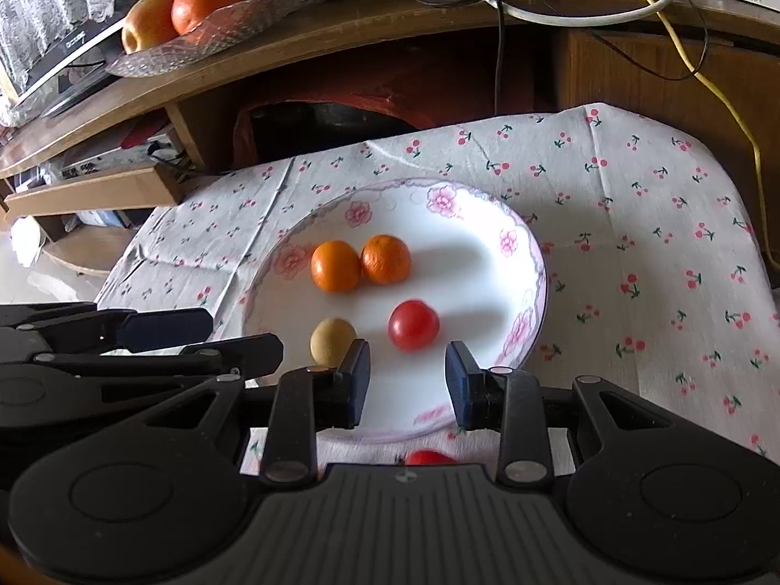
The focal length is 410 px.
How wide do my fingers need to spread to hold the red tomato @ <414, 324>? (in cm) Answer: 2.8 cm
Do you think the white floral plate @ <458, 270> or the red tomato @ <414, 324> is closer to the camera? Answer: The red tomato
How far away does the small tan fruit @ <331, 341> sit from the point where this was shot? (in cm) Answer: 22.2 cm
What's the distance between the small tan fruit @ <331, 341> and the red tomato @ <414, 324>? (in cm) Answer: 4.8 cm
